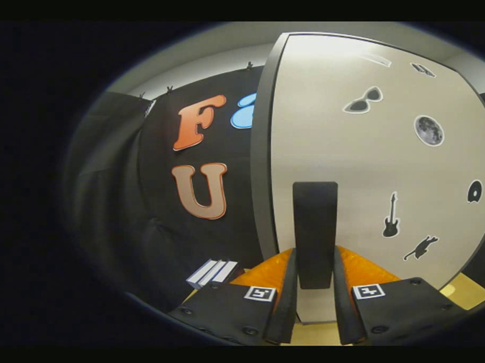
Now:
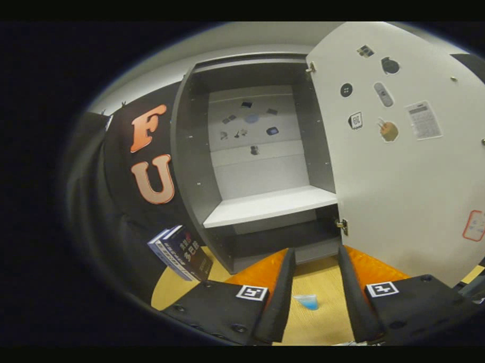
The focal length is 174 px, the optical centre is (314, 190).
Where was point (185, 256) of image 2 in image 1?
hidden
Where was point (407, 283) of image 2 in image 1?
on the gripper
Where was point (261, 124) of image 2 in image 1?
hidden
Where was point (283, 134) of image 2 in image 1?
hidden
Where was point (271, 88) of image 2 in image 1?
hidden
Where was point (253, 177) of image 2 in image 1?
hidden
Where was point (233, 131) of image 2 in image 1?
hidden
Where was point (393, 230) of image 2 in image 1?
out of view
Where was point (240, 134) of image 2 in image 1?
hidden
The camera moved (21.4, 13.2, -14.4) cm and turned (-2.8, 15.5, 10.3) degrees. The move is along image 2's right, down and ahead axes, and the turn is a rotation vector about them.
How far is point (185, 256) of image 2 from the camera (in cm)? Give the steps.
In image 1: hidden, so can't triangulate
Depth ~ 44.0 cm
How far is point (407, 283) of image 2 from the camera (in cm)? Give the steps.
In image 1: it moves with the camera, so can't triangulate
Depth ~ 7.0 cm
